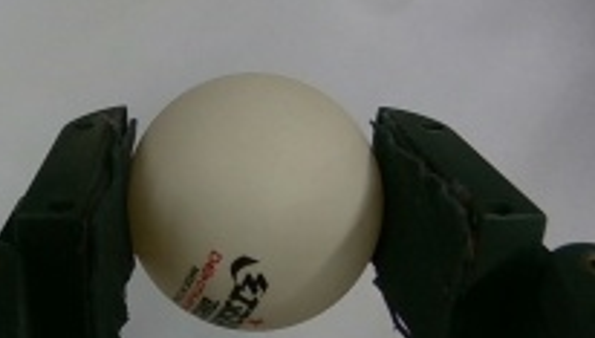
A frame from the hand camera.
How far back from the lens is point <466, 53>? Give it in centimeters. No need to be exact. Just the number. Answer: 30
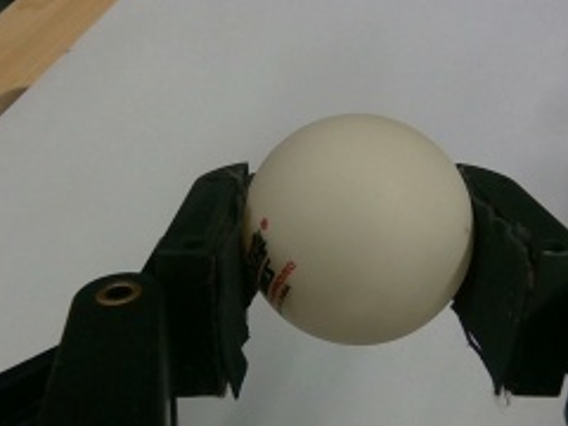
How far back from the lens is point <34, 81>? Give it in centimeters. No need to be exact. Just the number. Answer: 36
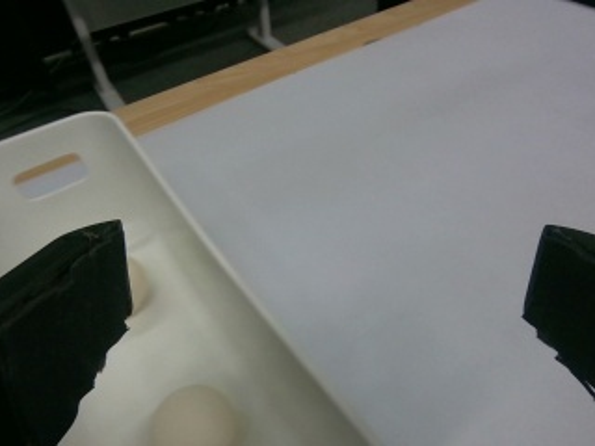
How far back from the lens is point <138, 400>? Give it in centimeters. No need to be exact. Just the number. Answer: 22
